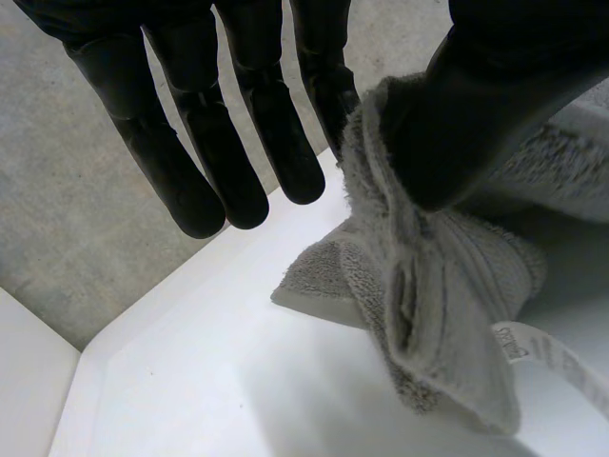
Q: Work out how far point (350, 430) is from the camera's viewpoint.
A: about 20.9 centimetres
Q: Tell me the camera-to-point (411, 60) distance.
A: about 79.5 centimetres
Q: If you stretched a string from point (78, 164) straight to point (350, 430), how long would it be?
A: about 58.6 centimetres
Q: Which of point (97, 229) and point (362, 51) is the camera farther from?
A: point (362, 51)
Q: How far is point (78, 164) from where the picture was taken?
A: about 59.0 centimetres
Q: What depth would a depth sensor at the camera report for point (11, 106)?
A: about 54.4 centimetres
